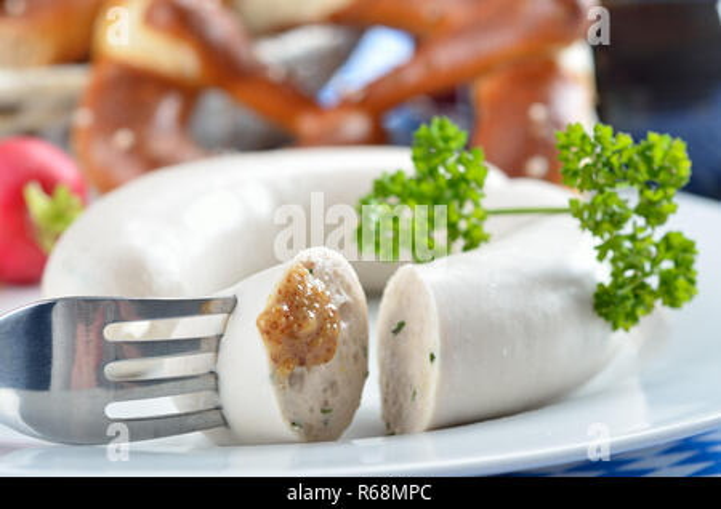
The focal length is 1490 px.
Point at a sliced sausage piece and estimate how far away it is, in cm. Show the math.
Position in the image: (295, 352)
Opposite edges: (265, 442), (327, 250)
Size in the image = √((327 − 265)² + (442 − 250)²) = 202 px
Physical size ≈ 3.6 cm
Distance from the camera = focal length × physical size / size in the image = 1490 × 3.6 / 202 = 26.6 cm
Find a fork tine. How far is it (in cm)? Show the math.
Position in the image: (159, 308)
Opposite edges: (85, 303), (234, 306)
Size in the image = √((234 − 85)² + (306 − 303)²) = 149 px
Physical size ≈ 2.7 cm
Distance from the camera = focal length × physical size / size in the image = 1490 × 2.7 / 149 = 27.0 cm
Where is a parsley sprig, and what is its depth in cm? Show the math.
Position in the image: (603, 212)
Opposite edges: (375, 183), (692, 240)
Size in the image = √((692 − 375)² + (240 − 183)²) = 322 px
Physical size ≈ 6.4 cm
Distance from the camera = focal length × physical size / size in the image = 1490 × 6.4 / 322 = 29.6 cm
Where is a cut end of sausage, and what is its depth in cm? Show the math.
Position in the image: (343, 372)
Opposite edges: (318, 440), (343, 258)
Size in the image = √((343 − 318)² + (440 − 258)²) = 184 px
Physical size ≈ 3.4 cm
Distance from the camera = focal length × physical size / size in the image = 1490 × 3.4 / 184 = 27.5 cm
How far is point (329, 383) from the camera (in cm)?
27.2
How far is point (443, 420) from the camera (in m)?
0.272
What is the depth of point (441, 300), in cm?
27.3
